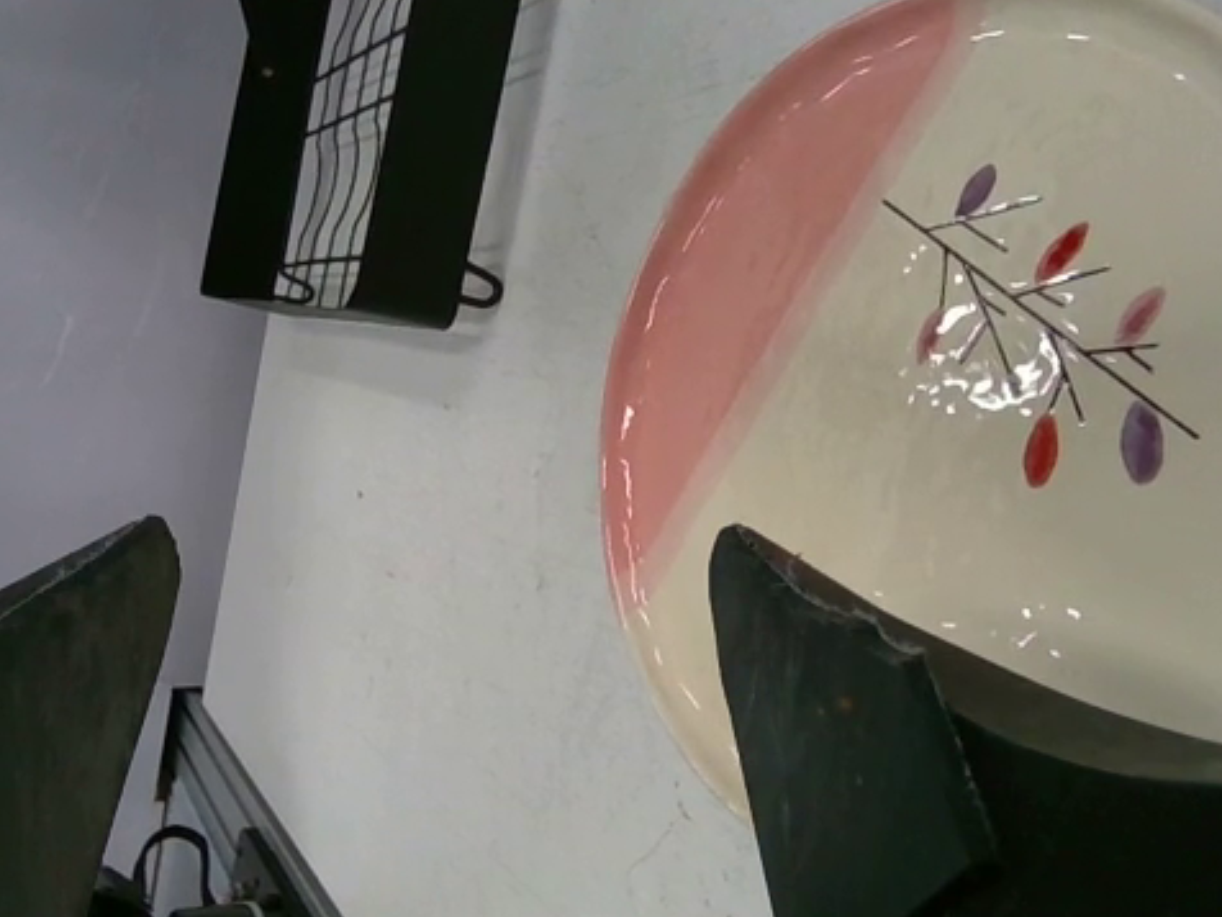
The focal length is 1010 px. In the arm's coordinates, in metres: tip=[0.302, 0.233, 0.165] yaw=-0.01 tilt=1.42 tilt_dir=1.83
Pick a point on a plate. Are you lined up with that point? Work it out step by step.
Plate: at (963, 314)
Spot straight below the gripper: (992, 629)
Error right in the picture ≈ 0.009 m (as if seen from straight overhead; perspective puts the point's pixel left of the landing spot)
Error up in the picture ≈ 0.068 m
Picture right, in the arm's axes = (cos(yaw), sin(yaw)) = (cos(-0.01), sin(-0.01)) = (1.000, -0.010)
Picture up, in the arm's axes = (-sin(yaw), cos(yaw)) = (0.010, 1.000)
Move = error right · picture right + error up · picture up = 0.009 · (1.000, -0.010) + 0.068 · (0.010, 1.000) = (0.010, 0.068) m
Target = tip + move = (0.302, 0.233) + (0.010, 0.068) = (0.312, 0.301) m
Length of the move = √(0.010² + 0.068²) = 0.069 m
Lined up (within 0.02 m)? 0.069 ≥ 0.02, so no
